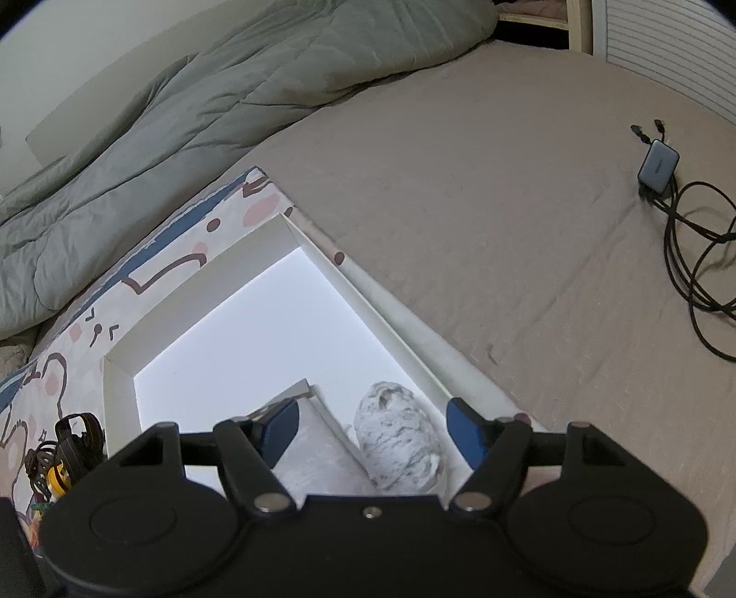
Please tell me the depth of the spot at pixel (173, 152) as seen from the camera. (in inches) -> Estimated at 21.0 in.
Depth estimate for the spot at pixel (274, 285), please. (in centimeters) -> It's 33.9 cm away.
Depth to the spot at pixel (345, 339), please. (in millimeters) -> It's 280 mm away.
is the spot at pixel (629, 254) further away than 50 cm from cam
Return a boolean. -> false
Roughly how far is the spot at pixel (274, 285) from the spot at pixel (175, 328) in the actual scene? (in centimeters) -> It comes to 12.6 cm.
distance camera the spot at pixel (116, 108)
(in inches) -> Depth: 24.0 in.
